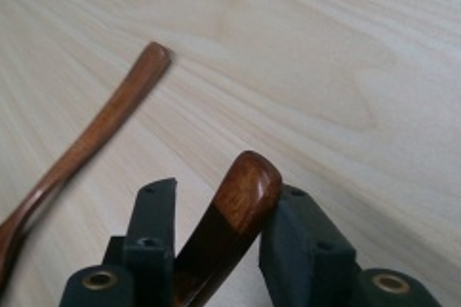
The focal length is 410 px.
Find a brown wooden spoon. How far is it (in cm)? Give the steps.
Pixel: (248, 195)
Edges: (194, 230), (240, 258)
Size in pixels = √((240 - 194)² + (258 - 230)²) = 54 px
Actual size ≈ 1.2 cm
Distance from the camera = focal length · actual size / size in pixels = 410 · 1.2 / 54 = 9.1 cm
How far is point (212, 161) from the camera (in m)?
0.155
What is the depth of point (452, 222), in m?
0.106
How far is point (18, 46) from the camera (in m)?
0.279
